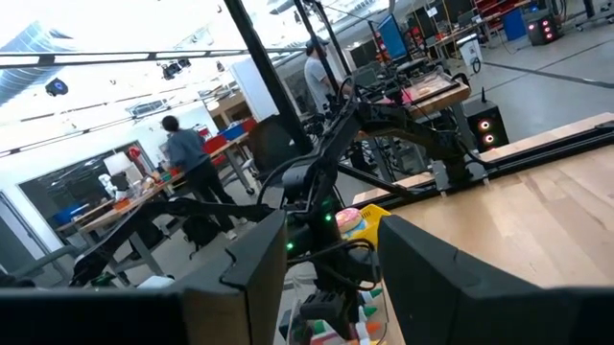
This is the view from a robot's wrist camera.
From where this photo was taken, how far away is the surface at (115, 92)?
4.91 meters
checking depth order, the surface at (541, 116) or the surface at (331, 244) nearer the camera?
the surface at (331, 244)
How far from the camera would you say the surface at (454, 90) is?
1.96 meters
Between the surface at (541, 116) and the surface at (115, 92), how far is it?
5.65 meters
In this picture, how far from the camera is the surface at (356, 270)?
0.46 meters
